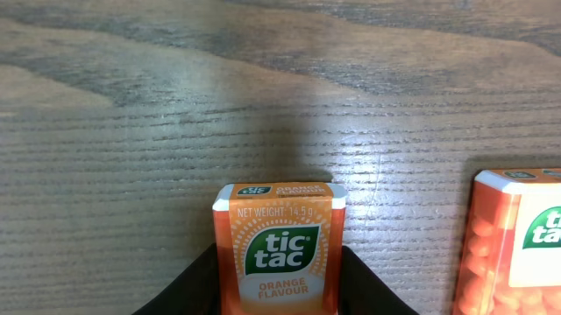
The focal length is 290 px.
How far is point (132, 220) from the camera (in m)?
0.094
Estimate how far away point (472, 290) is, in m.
0.098
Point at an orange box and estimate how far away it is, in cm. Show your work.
Pixel: (279, 219)
Edge pixels: (217, 248), (341, 248)
Size in pixels = 341 − 217 = 124 px
True size ≈ 3.5 cm
Distance from the camera = focal length × true size / size in pixels = 290 × 3.5 / 124 = 8.2 cm
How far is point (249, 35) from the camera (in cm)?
8.4
